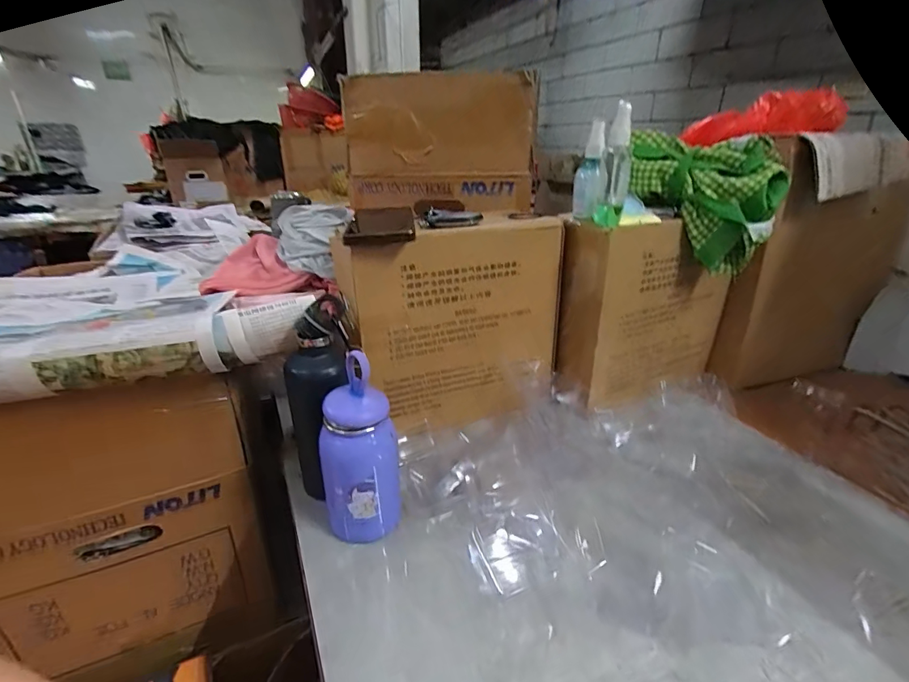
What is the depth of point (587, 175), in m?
0.562
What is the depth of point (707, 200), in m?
0.568
